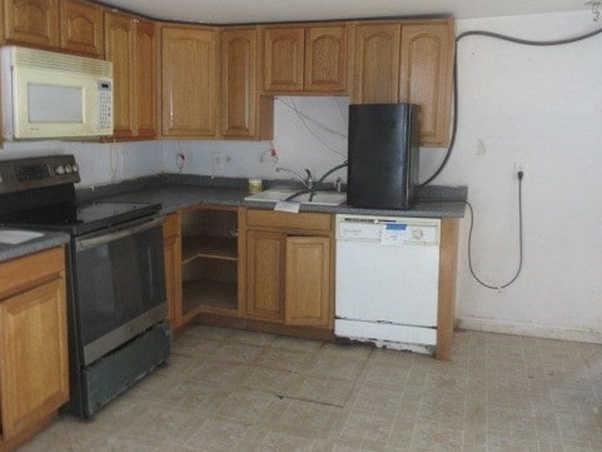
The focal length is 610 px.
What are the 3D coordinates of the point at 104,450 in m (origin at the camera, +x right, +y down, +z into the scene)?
(-0.84, 0.95, 2.60)

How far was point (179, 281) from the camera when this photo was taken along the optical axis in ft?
12.3

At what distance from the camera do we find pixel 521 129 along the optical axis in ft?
13.0

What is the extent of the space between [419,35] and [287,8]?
84cm

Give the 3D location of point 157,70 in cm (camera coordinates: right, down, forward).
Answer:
(-96, -104, 397)

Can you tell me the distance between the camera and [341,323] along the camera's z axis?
150 inches

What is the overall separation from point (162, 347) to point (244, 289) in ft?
2.57

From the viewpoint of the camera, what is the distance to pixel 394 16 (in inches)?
150

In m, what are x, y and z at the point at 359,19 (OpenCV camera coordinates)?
(0.37, -1.32, 3.86)

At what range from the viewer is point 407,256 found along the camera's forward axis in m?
3.62

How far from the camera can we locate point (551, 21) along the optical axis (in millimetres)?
3828

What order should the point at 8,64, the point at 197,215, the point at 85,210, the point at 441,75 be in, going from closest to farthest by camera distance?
the point at 8,64, the point at 85,210, the point at 441,75, the point at 197,215

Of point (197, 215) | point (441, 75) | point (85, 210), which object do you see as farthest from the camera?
point (197, 215)

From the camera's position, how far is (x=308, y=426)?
2872 mm

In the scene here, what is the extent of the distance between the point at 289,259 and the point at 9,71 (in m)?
1.92

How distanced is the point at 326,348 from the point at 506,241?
1.39 m

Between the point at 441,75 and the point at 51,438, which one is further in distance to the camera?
the point at 441,75

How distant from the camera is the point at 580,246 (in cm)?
399

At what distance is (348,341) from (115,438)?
64.2 inches

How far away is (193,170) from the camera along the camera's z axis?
182 inches

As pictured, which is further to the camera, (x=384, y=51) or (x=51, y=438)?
(x=384, y=51)

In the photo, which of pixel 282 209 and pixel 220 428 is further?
pixel 282 209

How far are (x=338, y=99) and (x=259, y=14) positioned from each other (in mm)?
826
